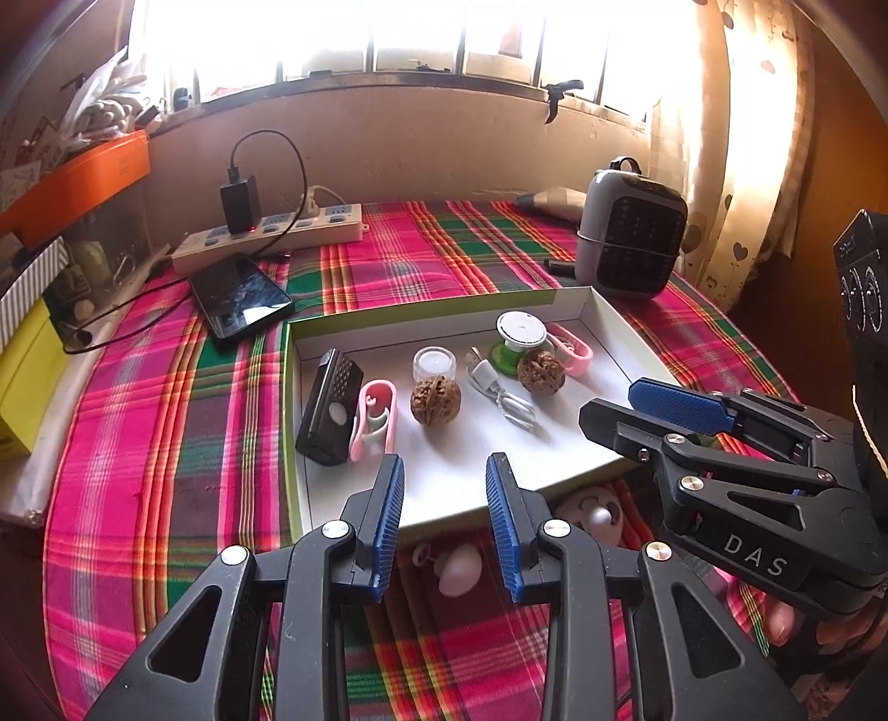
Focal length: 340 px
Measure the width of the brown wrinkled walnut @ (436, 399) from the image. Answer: 0.030 metres
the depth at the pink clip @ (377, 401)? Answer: 0.195 metres
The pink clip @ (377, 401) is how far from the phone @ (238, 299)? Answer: 0.186 metres
